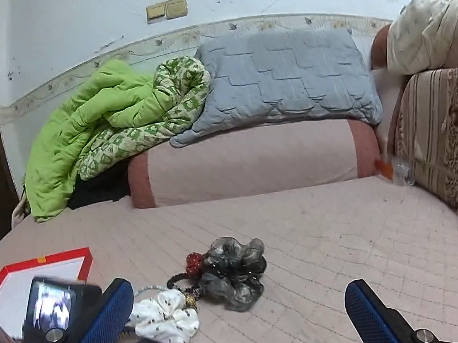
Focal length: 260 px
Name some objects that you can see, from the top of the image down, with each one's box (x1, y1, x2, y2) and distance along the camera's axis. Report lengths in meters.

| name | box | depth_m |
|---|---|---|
| gray pillow | [170, 29, 383, 147] | 0.710 |
| green quilt | [24, 57, 210, 221] | 0.747 |
| pink bolster cushion | [128, 119, 380, 208] | 0.718 |
| clear plastic bottle | [391, 157, 415, 186] | 0.601 |
| black mesh scrunchie | [199, 237, 267, 312] | 0.346 |
| red bead hair tie | [186, 252, 204, 278] | 0.406 |

